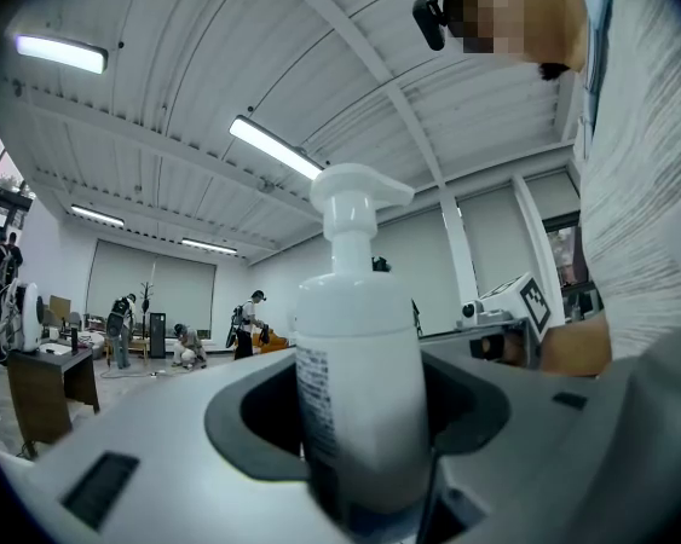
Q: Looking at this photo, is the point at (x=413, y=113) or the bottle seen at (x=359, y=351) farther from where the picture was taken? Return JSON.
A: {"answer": "point at (x=413, y=113)"}
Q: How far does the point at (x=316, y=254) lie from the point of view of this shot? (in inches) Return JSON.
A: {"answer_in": 154.7}
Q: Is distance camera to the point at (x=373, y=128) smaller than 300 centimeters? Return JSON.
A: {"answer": true}
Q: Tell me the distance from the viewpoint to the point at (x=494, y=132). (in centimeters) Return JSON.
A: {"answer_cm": 134.8}
